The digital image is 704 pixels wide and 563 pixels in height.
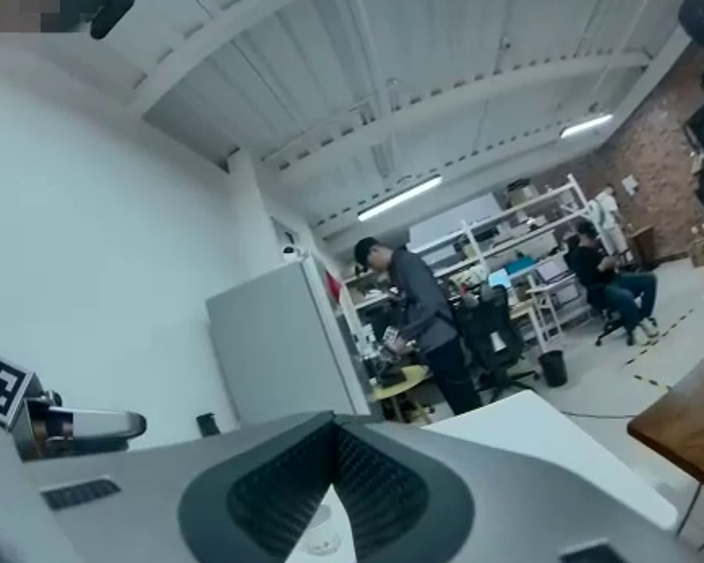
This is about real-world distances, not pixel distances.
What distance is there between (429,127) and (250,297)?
107.30 inches

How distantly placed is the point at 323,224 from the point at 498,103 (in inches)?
116.24

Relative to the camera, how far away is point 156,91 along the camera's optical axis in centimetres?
101.3

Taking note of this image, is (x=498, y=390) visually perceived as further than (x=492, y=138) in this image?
No

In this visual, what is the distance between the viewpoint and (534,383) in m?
1.963

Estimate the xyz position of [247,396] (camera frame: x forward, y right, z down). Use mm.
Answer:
(935, -445, 495)

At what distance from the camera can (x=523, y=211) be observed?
3.164 m

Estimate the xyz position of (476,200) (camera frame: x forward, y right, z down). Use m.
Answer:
(3.787, 2.051, -1.343)

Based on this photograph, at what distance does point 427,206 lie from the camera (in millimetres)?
3646

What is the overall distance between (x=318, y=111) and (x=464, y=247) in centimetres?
257.1

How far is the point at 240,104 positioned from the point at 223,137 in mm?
342

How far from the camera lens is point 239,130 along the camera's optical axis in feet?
5.820

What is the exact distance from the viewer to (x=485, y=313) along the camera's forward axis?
1.919 metres

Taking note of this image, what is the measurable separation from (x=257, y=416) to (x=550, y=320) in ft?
11.610

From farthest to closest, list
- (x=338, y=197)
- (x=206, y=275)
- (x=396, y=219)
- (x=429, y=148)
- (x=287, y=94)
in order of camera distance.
(x=396, y=219)
(x=338, y=197)
(x=429, y=148)
(x=287, y=94)
(x=206, y=275)

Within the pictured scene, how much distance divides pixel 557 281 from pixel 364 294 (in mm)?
2693

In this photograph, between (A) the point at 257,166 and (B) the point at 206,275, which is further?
(A) the point at 257,166

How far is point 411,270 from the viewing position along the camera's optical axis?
137.7cm

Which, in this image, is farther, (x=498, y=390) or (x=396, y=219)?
(x=396, y=219)

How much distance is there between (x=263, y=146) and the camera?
2050 millimetres

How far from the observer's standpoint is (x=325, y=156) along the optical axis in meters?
2.361

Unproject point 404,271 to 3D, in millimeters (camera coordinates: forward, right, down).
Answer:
(1388, 300, -56)

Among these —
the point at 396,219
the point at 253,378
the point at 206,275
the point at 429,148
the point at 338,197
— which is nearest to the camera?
the point at 253,378
